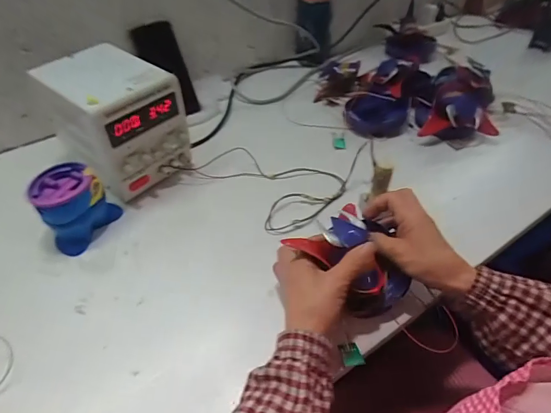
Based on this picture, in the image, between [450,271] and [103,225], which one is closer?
[450,271]

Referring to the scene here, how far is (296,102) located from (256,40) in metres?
0.146

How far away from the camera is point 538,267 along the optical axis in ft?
2.574

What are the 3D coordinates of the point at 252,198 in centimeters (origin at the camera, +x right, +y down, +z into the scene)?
(-3.4, -1.2, 59.3)

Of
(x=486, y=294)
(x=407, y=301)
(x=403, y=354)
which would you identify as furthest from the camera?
(x=403, y=354)

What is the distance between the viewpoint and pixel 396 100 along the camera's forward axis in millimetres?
699

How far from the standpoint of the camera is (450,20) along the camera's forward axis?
1018 millimetres

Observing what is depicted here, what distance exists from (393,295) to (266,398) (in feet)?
0.616

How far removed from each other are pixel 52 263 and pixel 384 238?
0.408 meters

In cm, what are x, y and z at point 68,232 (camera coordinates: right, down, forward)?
(-26.1, 3.3, 49.5)

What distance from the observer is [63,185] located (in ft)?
1.652

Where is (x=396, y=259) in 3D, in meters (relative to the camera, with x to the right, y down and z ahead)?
(0.128, 0.056, 0.414)

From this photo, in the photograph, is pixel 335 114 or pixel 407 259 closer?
pixel 407 259

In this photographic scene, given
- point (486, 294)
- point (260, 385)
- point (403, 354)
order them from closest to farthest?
1. point (260, 385)
2. point (486, 294)
3. point (403, 354)

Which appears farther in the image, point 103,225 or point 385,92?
point 385,92

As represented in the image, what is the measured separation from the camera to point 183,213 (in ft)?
1.823

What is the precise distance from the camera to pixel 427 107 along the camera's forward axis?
69.0 centimetres

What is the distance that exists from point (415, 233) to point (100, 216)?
0.392 m

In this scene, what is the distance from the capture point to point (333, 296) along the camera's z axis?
36.5 centimetres

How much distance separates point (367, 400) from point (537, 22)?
0.930 metres

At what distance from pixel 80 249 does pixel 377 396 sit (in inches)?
19.63

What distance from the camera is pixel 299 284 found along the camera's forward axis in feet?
1.257

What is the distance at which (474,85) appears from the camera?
2.119 ft
